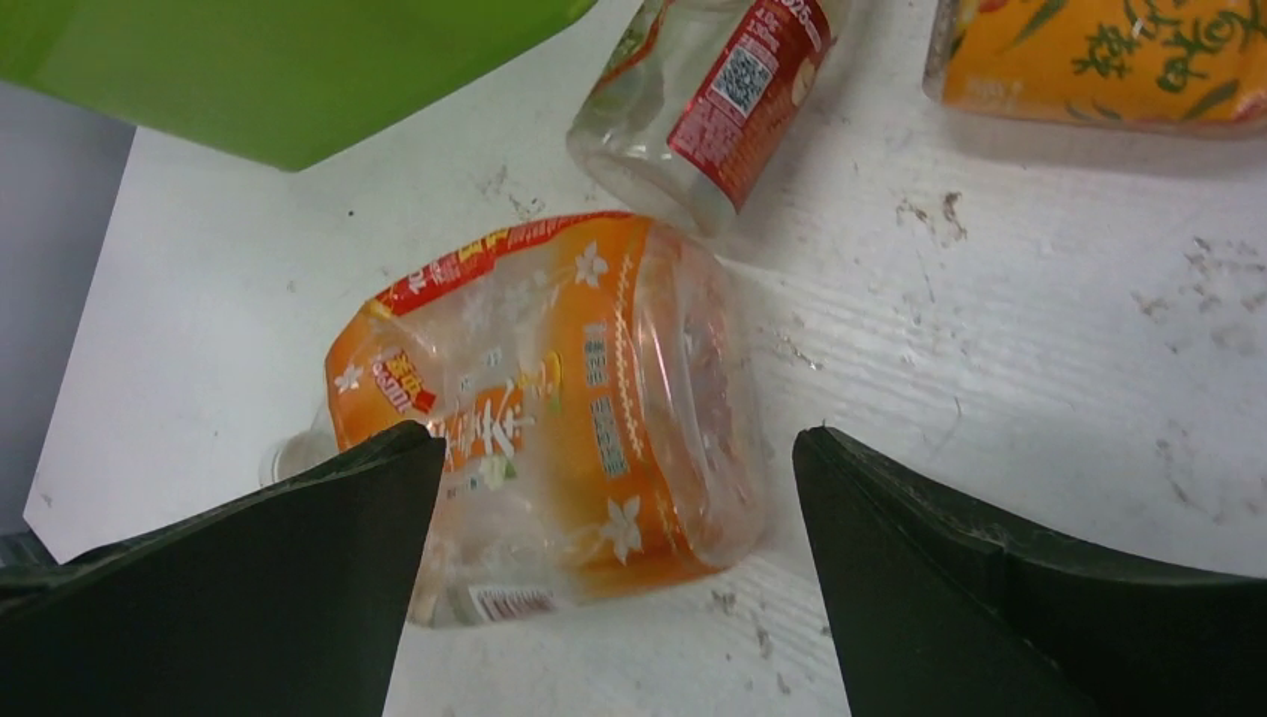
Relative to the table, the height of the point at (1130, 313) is 0.000 metres.
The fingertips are 0.075 metres off the table.
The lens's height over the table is 0.205 metres.
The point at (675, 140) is 0.058 metres above the table.
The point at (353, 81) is 0.034 metres above the table.
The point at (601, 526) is 0.064 metres above the table.
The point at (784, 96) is 0.036 metres above the table.
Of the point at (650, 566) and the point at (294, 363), the point at (294, 363) is lower.
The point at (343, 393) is 0.056 metres above the table.
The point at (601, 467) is 0.066 metres above the table.
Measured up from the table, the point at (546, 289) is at 0.063 metres.
